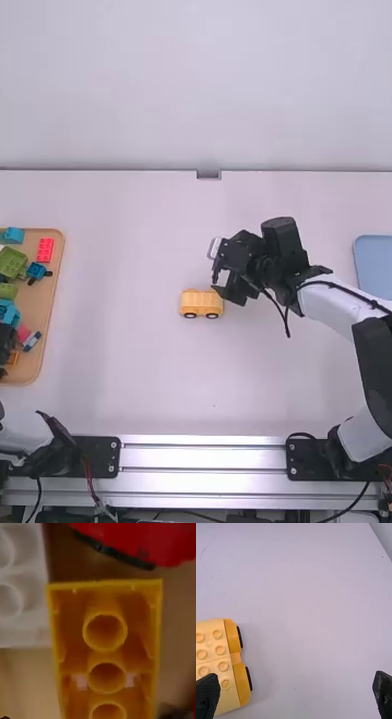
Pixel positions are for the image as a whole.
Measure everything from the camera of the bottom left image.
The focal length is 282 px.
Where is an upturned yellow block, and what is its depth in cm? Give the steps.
Location: (105, 656)
Endpoints: (56, 667), (158, 664)
Apparent size = √((158 - 56)² + (667 - 664)²) = 102 px
Actual size ≈ 3.2 cm
Distance = focal length × actual size / apparent size = 282 × 3.2 / 102 = 8.8 cm
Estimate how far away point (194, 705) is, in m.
0.122
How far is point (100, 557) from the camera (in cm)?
9.6
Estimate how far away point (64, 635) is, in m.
0.091
